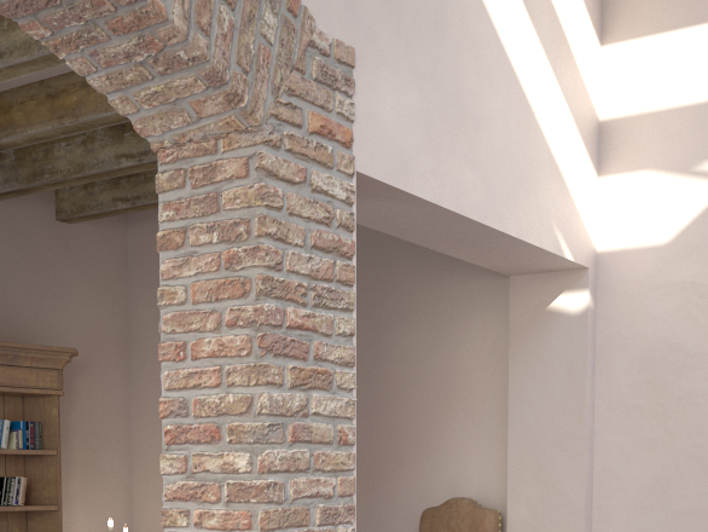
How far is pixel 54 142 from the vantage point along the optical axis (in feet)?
18.1

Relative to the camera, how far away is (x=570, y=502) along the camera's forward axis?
15.7 feet

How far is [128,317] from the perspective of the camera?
6.63 m

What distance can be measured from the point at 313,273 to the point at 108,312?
3533 mm

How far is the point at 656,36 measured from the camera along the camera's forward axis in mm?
5037

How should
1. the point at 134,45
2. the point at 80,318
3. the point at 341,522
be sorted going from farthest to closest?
the point at 80,318
the point at 341,522
the point at 134,45

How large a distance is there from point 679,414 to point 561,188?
107cm

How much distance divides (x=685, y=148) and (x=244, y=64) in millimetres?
2455

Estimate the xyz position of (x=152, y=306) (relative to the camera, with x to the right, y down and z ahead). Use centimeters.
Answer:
(-116, 24, 653)

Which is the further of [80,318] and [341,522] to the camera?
[80,318]

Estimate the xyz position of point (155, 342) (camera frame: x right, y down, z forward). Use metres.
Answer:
(-1.15, 0.44, 6.48)

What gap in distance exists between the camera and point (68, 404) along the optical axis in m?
6.15

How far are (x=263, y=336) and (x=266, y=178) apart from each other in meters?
0.42

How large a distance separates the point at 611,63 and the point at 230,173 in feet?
8.29

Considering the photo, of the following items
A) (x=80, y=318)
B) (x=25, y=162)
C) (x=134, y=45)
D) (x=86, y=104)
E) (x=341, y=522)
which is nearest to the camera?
(x=134, y=45)

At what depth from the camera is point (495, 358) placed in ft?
17.1

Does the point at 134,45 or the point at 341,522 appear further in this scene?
the point at 341,522

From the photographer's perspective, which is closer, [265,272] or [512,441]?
[265,272]

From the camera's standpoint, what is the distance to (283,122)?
3198mm

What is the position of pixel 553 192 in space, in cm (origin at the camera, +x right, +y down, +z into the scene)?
(81, -28, 466)

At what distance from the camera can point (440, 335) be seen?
540 cm

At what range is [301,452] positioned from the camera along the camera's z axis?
3.08m

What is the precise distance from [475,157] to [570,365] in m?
1.22
